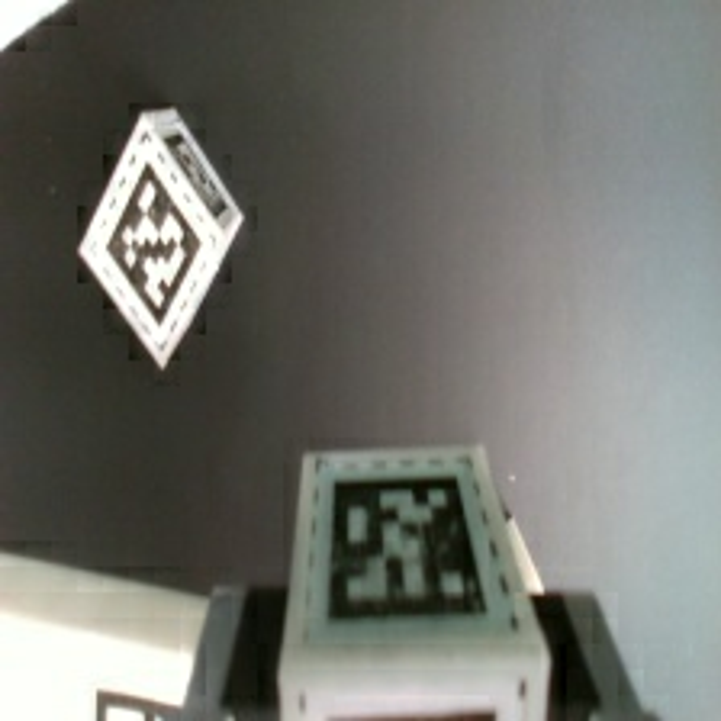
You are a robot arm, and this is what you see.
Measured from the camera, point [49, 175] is 176 mm away.
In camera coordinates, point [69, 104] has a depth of 173 mm.
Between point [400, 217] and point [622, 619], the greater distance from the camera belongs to point [622, 619].
